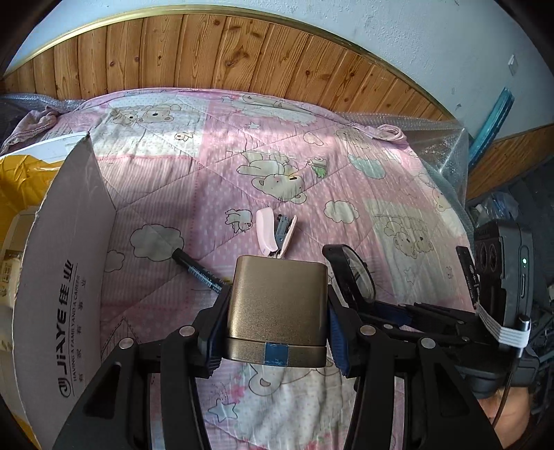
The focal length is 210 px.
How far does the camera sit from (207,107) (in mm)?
379

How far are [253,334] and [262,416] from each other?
148 mm

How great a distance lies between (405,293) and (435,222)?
271mm

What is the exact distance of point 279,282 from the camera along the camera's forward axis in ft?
0.315

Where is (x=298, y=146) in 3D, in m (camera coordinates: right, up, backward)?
(0.042, 0.171, -0.386)

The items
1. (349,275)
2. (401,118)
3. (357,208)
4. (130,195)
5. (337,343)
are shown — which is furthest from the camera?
(401,118)

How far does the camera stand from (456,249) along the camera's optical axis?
0.404 meters

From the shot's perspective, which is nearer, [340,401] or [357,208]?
[340,401]

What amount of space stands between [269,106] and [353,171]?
255 mm

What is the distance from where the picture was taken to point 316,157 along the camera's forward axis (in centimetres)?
37.6

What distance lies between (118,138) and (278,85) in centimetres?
37.6

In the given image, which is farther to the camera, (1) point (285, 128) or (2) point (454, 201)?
(2) point (454, 201)

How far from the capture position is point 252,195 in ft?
0.940

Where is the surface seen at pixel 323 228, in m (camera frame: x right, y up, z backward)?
(0.065, 0.009, -0.295)

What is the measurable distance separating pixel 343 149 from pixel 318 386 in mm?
449

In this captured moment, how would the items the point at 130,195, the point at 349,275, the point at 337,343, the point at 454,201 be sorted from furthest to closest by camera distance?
the point at 454,201
the point at 130,195
the point at 349,275
the point at 337,343

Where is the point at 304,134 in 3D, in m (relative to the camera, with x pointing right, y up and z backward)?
(0.060, 0.218, -0.422)

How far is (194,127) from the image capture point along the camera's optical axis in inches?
13.14

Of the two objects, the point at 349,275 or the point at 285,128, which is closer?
the point at 349,275

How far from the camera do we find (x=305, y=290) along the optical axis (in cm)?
9.5

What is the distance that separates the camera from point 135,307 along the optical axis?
16.9 centimetres

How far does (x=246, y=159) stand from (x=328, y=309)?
0.282m

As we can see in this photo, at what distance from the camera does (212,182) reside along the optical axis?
276 millimetres
